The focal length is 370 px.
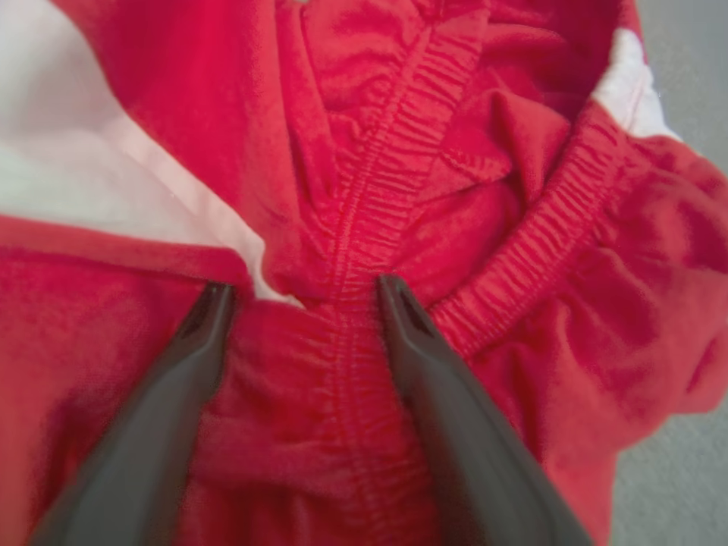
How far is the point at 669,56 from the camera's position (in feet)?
0.52

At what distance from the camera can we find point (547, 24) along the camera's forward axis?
0.428ft

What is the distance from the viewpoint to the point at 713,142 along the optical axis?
157 mm

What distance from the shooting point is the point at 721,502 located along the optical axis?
4.94 inches

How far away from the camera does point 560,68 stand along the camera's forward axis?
131mm

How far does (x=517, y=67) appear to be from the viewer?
0.426ft

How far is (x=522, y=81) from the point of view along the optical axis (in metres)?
0.13
